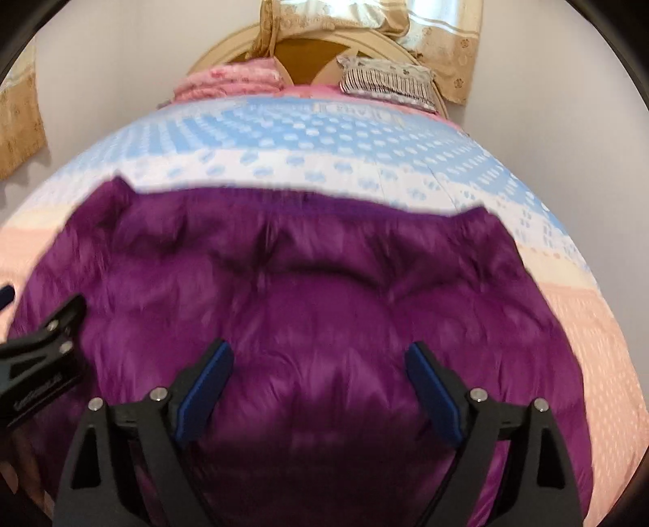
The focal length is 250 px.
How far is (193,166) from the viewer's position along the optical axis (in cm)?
31.8

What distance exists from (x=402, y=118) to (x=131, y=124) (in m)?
1.072

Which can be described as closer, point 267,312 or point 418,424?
point 418,424

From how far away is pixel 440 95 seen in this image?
113.3cm

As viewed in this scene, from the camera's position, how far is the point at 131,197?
6.33 inches

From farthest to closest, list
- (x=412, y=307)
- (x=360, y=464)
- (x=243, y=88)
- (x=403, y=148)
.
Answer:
(x=243, y=88) > (x=403, y=148) > (x=412, y=307) > (x=360, y=464)

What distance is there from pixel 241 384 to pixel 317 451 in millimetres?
42

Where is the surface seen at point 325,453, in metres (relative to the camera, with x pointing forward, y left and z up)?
(0.083, -0.003, -0.072)

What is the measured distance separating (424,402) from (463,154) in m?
0.643

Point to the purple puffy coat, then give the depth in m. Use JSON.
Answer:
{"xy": [307, 300], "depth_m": 0.129}

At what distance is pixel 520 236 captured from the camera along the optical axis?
27.1cm

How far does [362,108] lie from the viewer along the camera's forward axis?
73.8 centimetres

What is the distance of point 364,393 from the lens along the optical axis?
0.094m

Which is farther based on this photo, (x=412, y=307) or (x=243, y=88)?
(x=243, y=88)

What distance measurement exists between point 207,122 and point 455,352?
0.698m

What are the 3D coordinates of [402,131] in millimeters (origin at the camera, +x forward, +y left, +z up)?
(555, -230, 389)

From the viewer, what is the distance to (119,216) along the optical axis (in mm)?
154

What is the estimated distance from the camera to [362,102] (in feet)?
2.832
